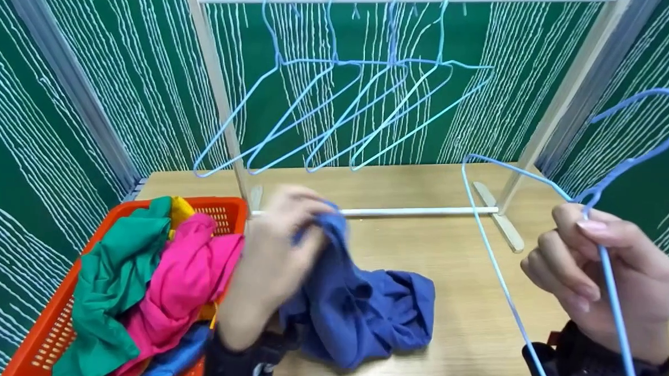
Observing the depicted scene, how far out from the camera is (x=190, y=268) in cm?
42.6

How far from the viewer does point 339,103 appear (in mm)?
756

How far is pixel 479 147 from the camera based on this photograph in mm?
872

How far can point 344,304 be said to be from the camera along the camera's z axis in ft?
1.60

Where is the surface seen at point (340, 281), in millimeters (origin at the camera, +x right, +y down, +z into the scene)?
(7, 120, 381)

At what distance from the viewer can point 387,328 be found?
47.3 cm

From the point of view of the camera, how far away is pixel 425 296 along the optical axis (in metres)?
0.49

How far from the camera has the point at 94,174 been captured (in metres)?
0.75

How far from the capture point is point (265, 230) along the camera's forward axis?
28.0 centimetres

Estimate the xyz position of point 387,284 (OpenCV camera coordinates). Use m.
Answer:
(0.092, 0.168, 0.521)

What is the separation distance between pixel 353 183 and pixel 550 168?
1.934 ft

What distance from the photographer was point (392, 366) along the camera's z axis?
18.73 inches

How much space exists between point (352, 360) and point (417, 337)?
0.11 m

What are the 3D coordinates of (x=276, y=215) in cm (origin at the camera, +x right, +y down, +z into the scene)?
(-5.6, 2.7, 28.8)

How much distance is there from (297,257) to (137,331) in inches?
12.04
